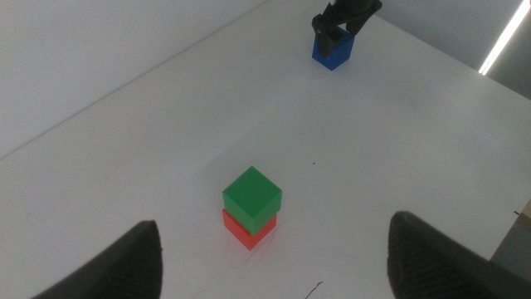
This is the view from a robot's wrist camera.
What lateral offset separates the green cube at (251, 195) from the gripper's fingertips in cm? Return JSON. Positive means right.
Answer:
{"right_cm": -1.9}
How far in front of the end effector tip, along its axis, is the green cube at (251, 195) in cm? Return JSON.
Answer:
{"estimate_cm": 29.0}
